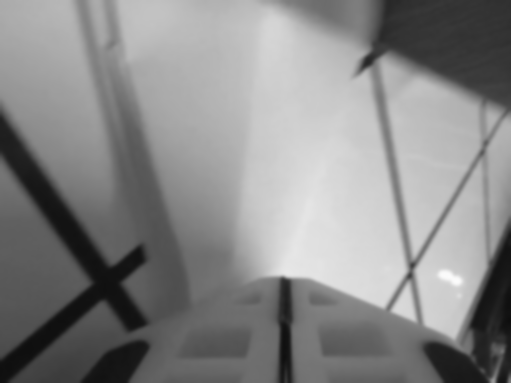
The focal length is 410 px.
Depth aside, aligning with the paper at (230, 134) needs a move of 0.5 in to the left and 1.3 in up.
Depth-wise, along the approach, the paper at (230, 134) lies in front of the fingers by 0.6 in.
